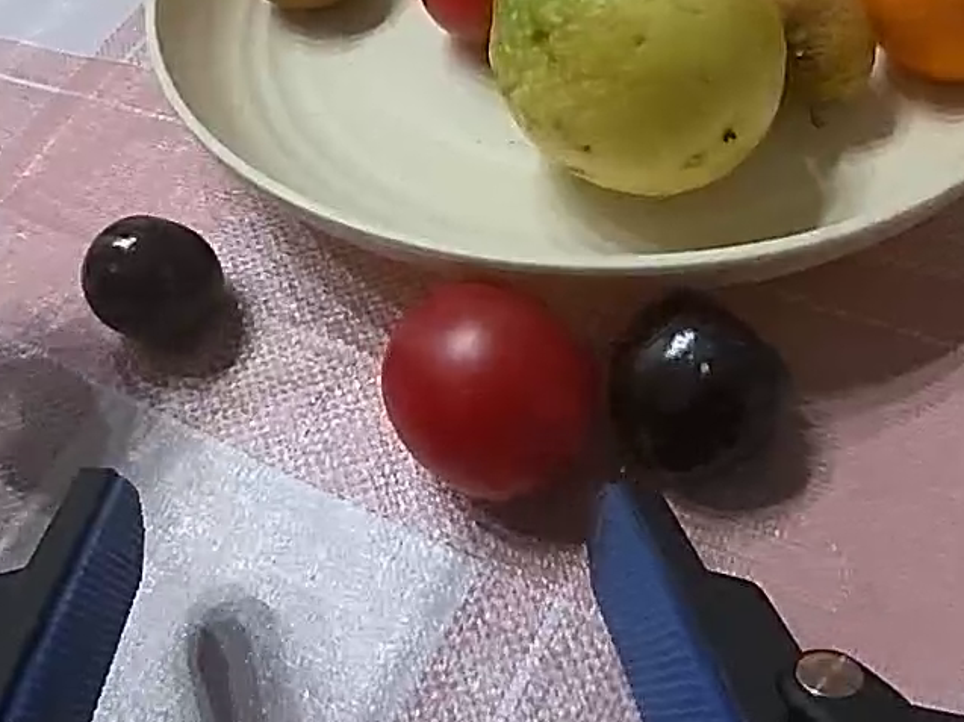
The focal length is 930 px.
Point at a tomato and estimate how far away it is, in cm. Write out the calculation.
Pixel: (489, 391)
Edge pixels: (408, 310), (566, 469)
Size in the image = √((566 - 408)² + (469 - 310)²) = 224 px
Physical size ≈ 3.0 cm
Distance = focal length × physical size / size in the image = 930 × 3.0 / 224 = 12.5 cm
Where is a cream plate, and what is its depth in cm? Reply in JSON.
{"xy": [356, 111], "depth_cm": 18.7}
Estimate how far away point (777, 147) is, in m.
0.152
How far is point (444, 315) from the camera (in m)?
0.124
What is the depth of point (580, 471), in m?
0.131
